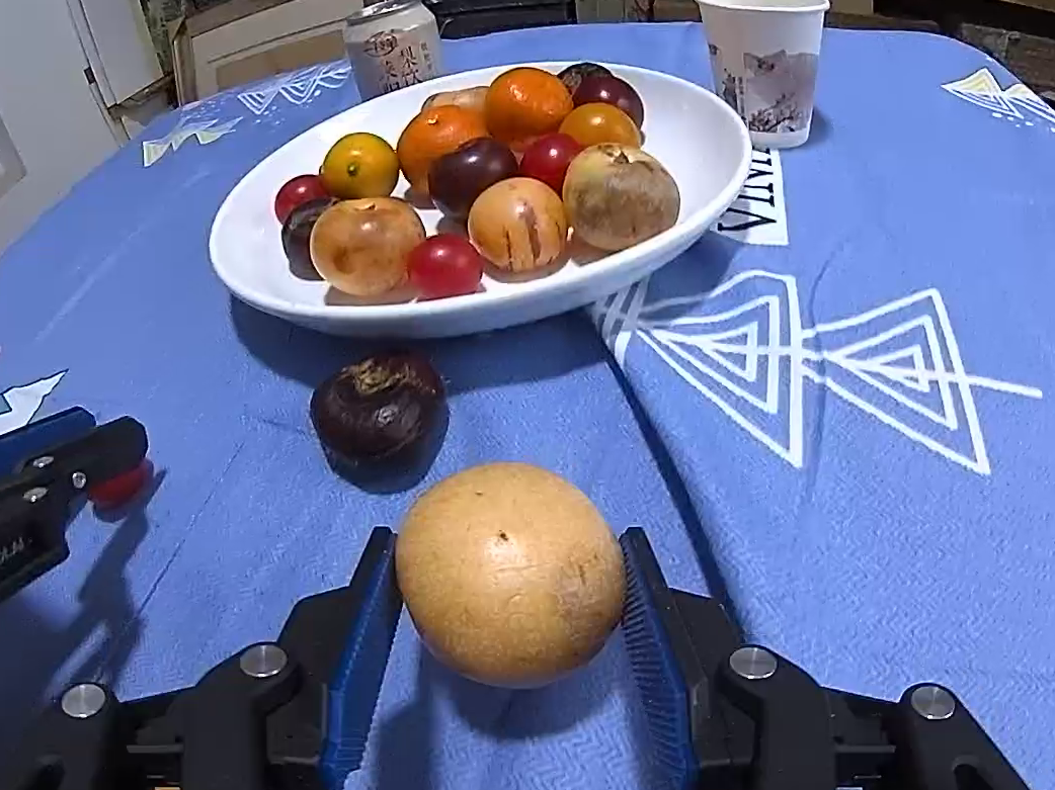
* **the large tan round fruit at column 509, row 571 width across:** 0.039 metres
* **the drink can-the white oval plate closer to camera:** The white oval plate
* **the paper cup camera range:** 0.252 metres
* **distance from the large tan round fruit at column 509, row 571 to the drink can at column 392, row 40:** 0.367 metres
